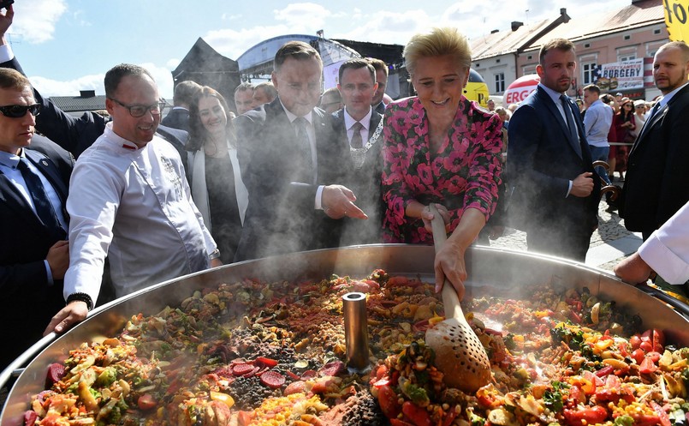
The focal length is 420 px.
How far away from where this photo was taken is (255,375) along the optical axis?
1.85 meters

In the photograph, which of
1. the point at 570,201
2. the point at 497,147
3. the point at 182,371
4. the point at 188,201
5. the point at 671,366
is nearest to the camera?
the point at 671,366

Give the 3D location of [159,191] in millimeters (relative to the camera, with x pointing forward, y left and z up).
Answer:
(2691, 1186, 137)

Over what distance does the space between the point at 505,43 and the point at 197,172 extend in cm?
4198

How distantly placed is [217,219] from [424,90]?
2.67 meters

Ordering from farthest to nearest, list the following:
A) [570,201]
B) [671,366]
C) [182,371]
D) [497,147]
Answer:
[570,201]
[497,147]
[182,371]
[671,366]

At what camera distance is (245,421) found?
1.53m

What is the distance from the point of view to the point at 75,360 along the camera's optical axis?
176 centimetres

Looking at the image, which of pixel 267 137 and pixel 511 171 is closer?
pixel 267 137

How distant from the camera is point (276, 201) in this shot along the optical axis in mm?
3141

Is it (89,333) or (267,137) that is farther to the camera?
(267,137)

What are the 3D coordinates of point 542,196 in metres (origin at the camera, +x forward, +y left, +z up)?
(4.00, -1.89, 0.16)

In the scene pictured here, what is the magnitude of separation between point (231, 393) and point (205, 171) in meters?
2.91

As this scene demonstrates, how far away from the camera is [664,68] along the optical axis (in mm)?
4363

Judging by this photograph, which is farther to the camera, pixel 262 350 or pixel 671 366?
pixel 262 350

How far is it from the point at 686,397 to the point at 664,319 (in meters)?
0.39

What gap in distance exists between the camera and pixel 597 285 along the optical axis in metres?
2.14

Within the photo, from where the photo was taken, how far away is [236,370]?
73.0 inches

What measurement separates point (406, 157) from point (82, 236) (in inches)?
74.4

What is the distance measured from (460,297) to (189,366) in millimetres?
1314

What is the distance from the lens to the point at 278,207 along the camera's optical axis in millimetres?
3156

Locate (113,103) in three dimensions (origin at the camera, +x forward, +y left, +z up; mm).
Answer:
(2631, 1450, 687)

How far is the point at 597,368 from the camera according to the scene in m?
1.71
